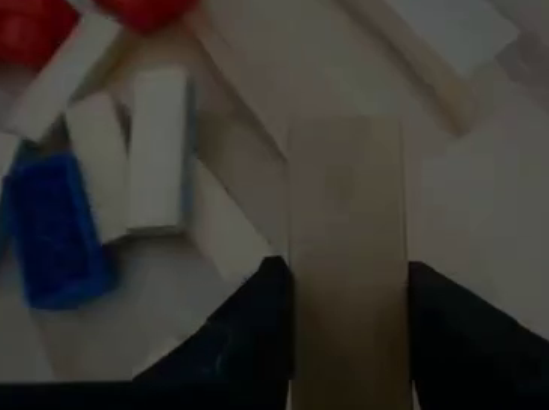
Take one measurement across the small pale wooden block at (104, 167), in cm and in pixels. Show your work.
True size ≈ 2.2 cm
Endpoints: (81, 173), (126, 162)
Apparent size = √((126 − 81)² + (173 − 162)²) = 46 px
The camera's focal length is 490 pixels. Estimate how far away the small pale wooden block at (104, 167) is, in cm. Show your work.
Distance from the camera = focal length × true size ÷ apparent size = 490 × 2.2 ÷ 46 = 23.4 cm
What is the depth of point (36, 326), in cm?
22.2
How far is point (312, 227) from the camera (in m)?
0.10
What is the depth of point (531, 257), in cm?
20.9
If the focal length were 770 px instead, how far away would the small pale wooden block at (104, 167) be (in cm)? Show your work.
Distance from the camera = focal length × true size ÷ apparent size = 770 × 2.2 ÷ 46 = 36.8 cm
